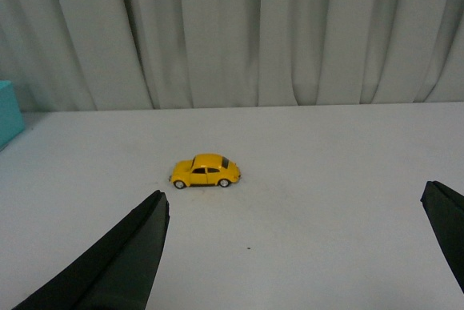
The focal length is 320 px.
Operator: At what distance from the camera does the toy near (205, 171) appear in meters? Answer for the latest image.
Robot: 0.45 m
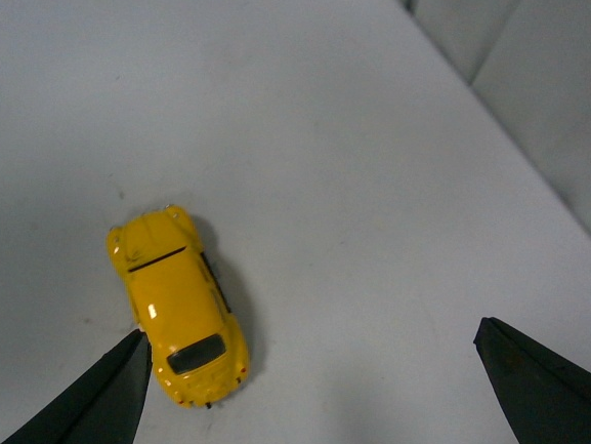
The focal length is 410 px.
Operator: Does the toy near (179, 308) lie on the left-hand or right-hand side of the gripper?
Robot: left
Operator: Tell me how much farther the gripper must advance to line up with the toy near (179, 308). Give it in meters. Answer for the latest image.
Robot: 0.07 m
